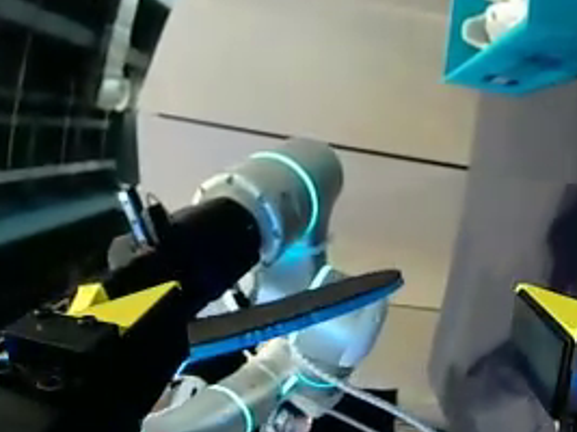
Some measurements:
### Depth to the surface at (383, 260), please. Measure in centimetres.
That's 199.5 centimetres.

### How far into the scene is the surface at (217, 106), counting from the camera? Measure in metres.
The depth is 1.779 metres.

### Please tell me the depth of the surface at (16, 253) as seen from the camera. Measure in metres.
Somewhere near 5.754 metres.

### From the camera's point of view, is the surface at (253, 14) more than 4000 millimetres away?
No.

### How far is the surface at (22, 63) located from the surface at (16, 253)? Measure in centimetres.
Roughly 263.3 centimetres in a straight line.

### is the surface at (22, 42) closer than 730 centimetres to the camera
Yes.

